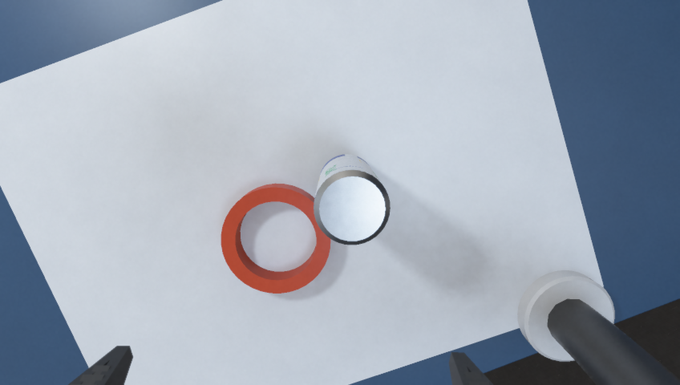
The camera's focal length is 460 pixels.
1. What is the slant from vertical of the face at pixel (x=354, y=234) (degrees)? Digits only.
90
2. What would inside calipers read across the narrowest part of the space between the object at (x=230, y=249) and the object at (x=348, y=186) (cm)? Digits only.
0.8
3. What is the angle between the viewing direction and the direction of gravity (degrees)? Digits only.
10
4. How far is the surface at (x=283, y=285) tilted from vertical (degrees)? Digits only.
90
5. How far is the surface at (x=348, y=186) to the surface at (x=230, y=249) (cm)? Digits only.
17.1
